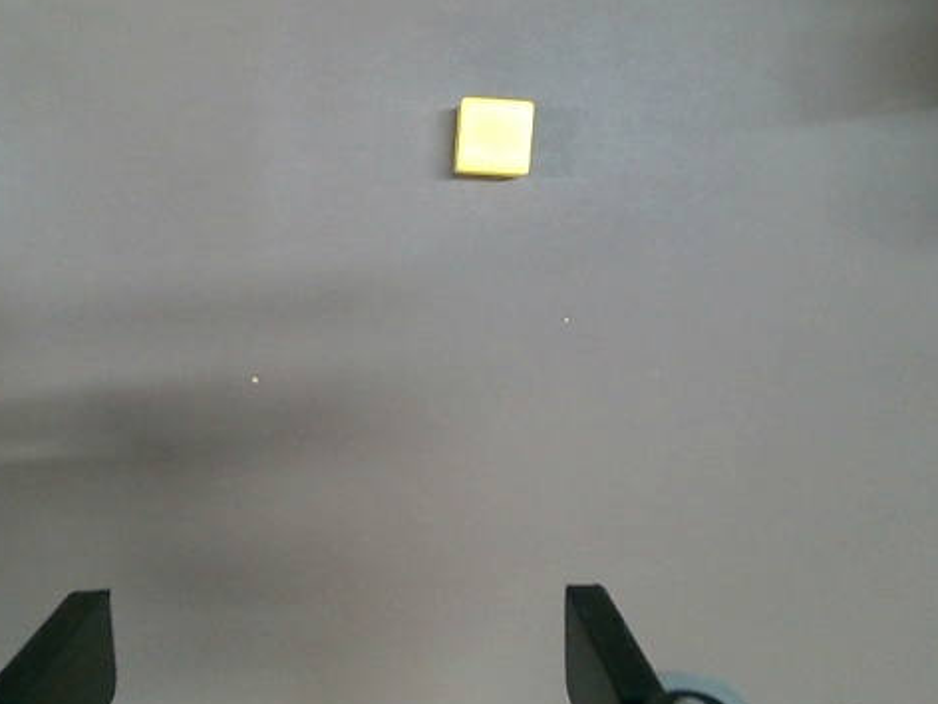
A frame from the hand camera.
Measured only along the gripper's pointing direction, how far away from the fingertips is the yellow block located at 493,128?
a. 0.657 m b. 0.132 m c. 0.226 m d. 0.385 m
d
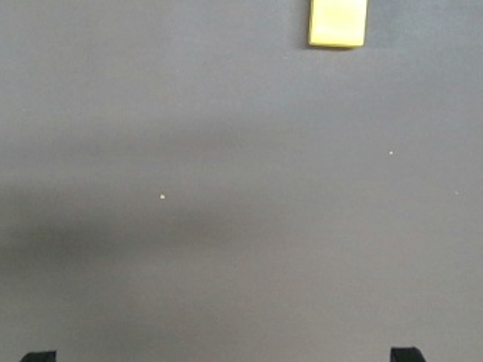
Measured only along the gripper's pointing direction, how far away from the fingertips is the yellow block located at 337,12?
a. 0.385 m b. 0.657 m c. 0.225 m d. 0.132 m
a
